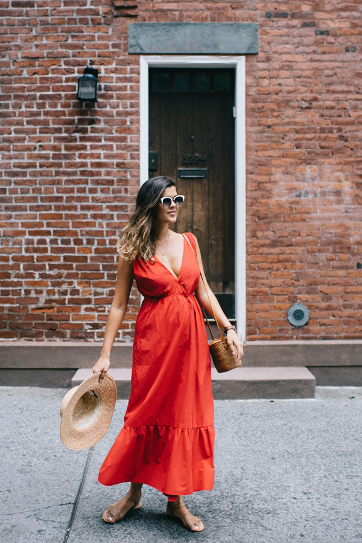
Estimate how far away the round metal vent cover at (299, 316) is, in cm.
505.5
